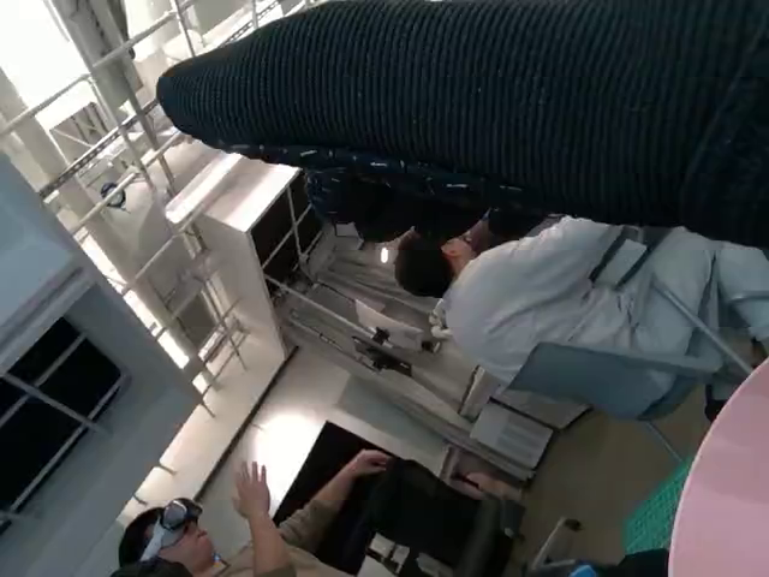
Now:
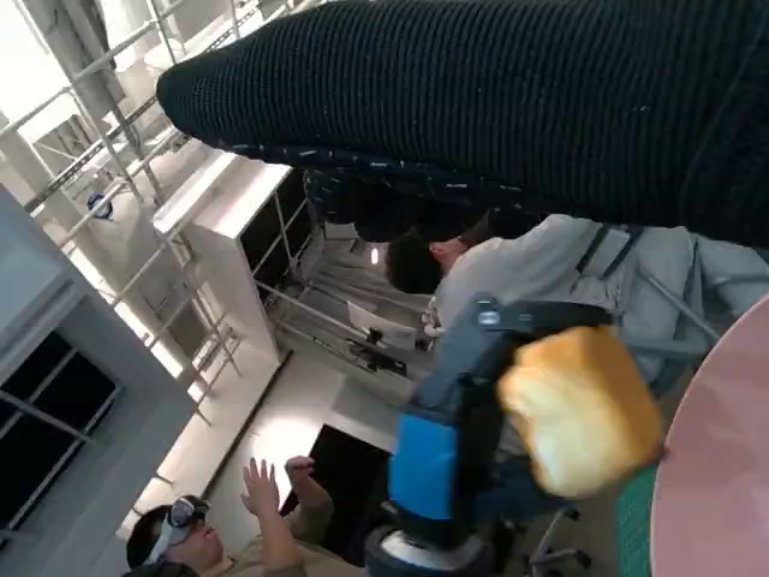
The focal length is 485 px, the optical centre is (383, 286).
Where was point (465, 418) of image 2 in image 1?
moved
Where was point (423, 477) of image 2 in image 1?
moved
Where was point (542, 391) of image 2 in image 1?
moved
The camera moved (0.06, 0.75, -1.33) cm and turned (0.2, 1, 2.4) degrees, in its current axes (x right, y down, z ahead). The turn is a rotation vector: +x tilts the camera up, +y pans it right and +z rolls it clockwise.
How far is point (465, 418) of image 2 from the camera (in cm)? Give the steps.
Same point in image 1: it moved, so can't triangulate
Depth ≈ 18.6 cm
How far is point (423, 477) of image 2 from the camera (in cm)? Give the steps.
Same point in image 1: it moved, so can't triangulate
Depth ≈ 18.7 cm
